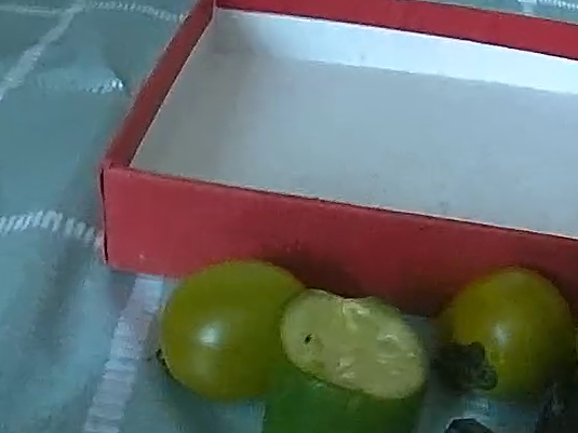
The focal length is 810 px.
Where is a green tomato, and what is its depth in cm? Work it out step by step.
Pixel: (219, 319)
Endpoints: (202, 396), (245, 260)
Span in pixels = sqrt((245 - 202)**2 + (396 - 260)**2) = 143 px
Real span ~ 3.2 cm
Depth = focal length * real span / span in pixels = 810 * 3.2 / 143 = 18.1 cm
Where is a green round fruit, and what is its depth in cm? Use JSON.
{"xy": [508, 334], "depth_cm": 17.8}
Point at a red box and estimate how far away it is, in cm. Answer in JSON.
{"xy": [370, 144], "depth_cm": 30.1}
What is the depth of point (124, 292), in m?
0.229
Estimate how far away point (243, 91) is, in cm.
33.4
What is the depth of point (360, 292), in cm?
21.8
